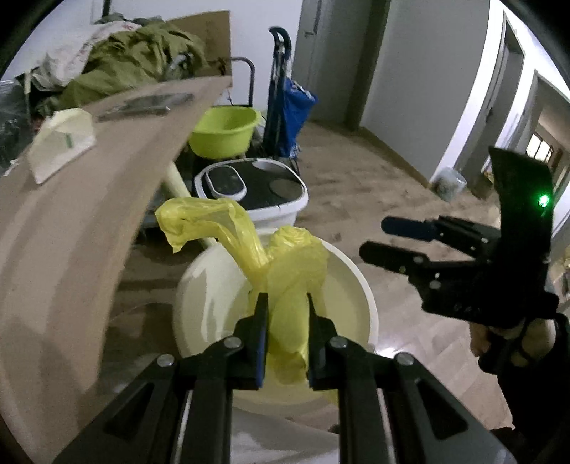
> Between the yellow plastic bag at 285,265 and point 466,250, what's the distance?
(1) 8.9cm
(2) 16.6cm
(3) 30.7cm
2
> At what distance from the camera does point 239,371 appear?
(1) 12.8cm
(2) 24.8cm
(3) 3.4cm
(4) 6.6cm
4
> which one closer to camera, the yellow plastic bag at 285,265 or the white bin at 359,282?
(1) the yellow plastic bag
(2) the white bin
1
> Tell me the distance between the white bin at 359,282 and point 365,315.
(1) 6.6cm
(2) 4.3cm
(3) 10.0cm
2
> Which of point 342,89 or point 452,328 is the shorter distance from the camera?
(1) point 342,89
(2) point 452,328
2
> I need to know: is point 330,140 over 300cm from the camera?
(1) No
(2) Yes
1
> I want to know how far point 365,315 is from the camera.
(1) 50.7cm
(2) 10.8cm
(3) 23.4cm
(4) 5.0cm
3
